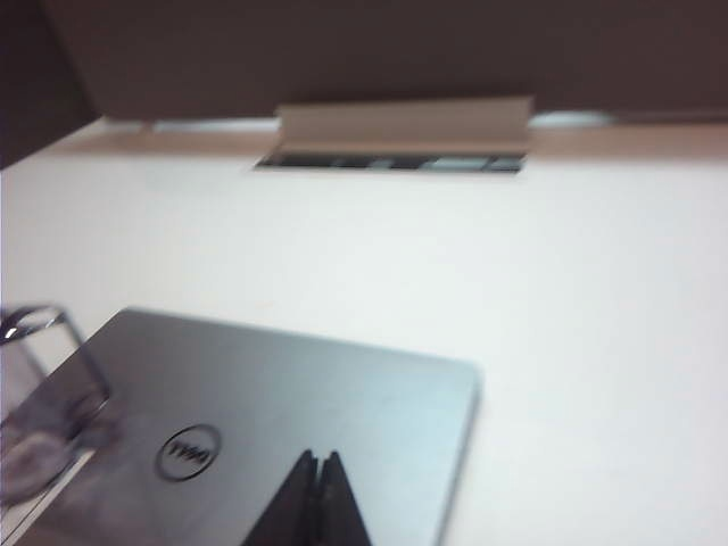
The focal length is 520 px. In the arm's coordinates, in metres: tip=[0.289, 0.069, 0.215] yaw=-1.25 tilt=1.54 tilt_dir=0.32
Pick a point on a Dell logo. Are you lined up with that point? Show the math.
Dell logo: at (187, 452)
Spot straight below the gripper: below the image
Gap right in the image ≈ -0.134 m
Gap up in the image ≈ 0.148 m
Image right, in the arm's axes = (cos(yaw), sin(yaw)) = (cos(-1.25), sin(-1.25)) = (0.315, -0.949)
Image up, in the arm's axes = (-sin(yaw), cos(yaw)) = (0.949, 0.315)
Move = gap right × image right + gap up × image up = -0.134 × (0.315, -0.949) + 0.148 × (0.949, 0.315) = (0.098, 0.174) m
New position = tip + move = (0.289, 0.069) + (0.098, 0.174) = (0.387, 0.243) m
Length of the move = √(0.098² + 0.174²) = 0.200 m
Lined up (within 0.02 m)? 0.200 ≥ 0.02, so no
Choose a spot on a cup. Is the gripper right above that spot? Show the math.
Cup: at (39, 399)
Spot straight below the gripper: below the image
Gap right in the image ≈ -0.234 m
Gap up in the image ≈ 0.175 m
Image right, in the arm's axes = (cos(yaw), sin(yaw)) = (cos(-1.25), sin(-1.25)) = (0.315, -0.949)
Image up, in the arm's axes = (-sin(yaw), cos(yaw)) = (0.949, 0.315)
Move = gap right × image right + gap up × image up = -0.234 × (0.315, -0.949) + 0.175 × (0.949, 0.315) = (0.092, 0.277) m
New position = tip + move = (0.289, 0.069) + (0.092, 0.277) = (0.381, 0.346) m
Length of the move = √(0.092² + 0.277²) = 0.292 m
Lined up (within 0.02 m)? 0.292 ≥ 0.02, so no
